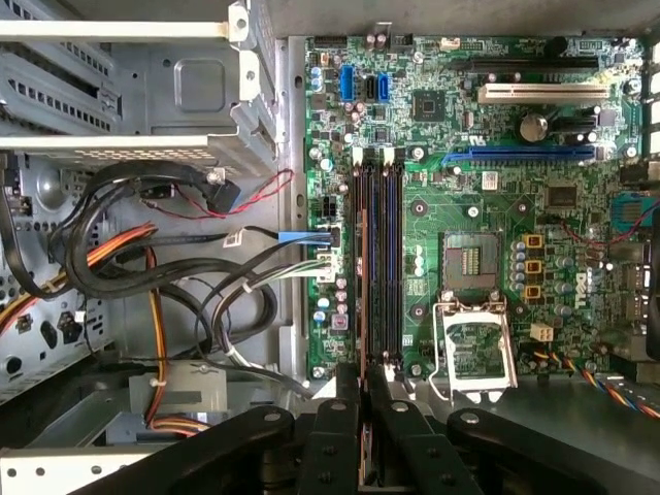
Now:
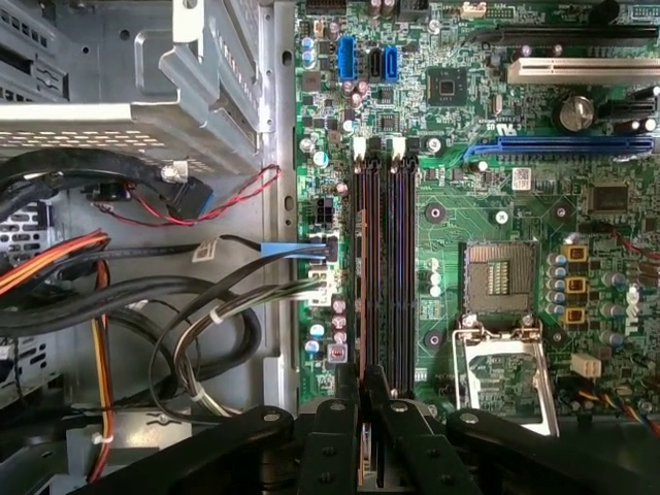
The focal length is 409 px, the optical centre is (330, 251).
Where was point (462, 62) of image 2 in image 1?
[441, 85]
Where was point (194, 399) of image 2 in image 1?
[227, 354]
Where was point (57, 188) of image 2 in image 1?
[136, 189]
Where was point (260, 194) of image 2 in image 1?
[277, 193]
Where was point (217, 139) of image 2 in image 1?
[252, 154]
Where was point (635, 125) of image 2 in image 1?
[580, 137]
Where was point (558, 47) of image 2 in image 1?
[517, 75]
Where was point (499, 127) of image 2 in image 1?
[471, 138]
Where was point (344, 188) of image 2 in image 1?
[345, 188]
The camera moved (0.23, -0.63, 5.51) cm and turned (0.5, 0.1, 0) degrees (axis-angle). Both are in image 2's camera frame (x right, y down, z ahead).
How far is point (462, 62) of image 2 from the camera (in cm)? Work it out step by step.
Match in image 1: (441, 85)
Lens distortion: small
Corrected for the turn = (441, 85) rotated by (-0.5, -0.1, 0) degrees = (440, 89)
Parallax in y = 89 - 62 = 27 px
Pixels from centre = 89 - 251 = -162 px
Depth = (focal length · move down - pixels from centre · move ahead) / parallax = (409 · (-0.63) - (-162) · 5.51) / 27 = (-257.67 - (-892.62)) / 27 = 634.95 / 27 = 23.5 cm
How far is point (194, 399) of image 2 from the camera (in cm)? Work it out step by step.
Match in image 1: (227, 354)
Lens distortion: small
Corrected for the turn = (227, 354) rotated by (-0.5, -0.1, 0) degrees = (226, 358)
Parallax in y = 358 - 399 = -41 px
Pixels from centre = 358 - 251 = 107 px
Depth = (focal length · move down - pixels from centre · move ahead) / parallax = (409 · (-0.63) - 107 · 5.51) / (-41) = (-257.67 - 589.57) / (-41) = -847.24 / (-41) = 20.7 cm
